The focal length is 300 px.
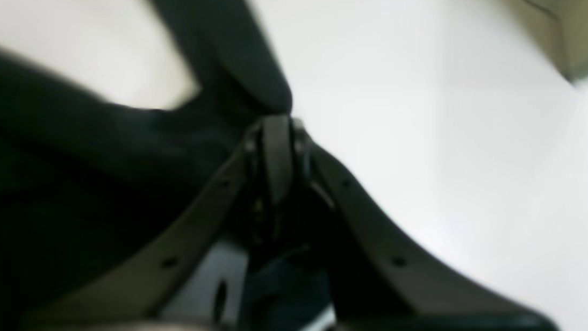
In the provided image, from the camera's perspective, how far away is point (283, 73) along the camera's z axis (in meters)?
0.259

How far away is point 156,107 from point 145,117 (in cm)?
1.9

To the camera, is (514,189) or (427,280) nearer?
(427,280)

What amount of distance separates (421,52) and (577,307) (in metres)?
0.274

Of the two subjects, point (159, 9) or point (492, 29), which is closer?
point (159, 9)

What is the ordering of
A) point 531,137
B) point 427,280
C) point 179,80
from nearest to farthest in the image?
point 427,280, point 179,80, point 531,137

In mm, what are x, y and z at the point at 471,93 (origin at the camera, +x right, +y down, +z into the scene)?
(188, -76, 313)

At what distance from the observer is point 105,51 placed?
0.232 m

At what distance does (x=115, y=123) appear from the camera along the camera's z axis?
0.195 meters

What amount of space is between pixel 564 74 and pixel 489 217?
9.10 inches

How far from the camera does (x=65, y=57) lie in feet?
0.732

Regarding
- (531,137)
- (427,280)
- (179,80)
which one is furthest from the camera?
(531,137)

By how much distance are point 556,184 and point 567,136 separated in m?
0.066

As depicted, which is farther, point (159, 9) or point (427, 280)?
point (159, 9)

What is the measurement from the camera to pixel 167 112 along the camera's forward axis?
21.5 cm

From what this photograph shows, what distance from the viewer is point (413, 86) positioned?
297 millimetres

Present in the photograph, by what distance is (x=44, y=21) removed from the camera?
228 mm

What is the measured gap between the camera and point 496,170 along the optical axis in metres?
0.288

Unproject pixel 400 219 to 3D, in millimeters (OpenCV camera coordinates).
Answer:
(88, 44, 246)

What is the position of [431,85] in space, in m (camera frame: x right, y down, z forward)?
(0.141, -0.082, 0.304)

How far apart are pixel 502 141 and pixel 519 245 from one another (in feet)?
0.336

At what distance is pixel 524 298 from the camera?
25.0 cm

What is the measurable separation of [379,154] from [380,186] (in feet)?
0.096
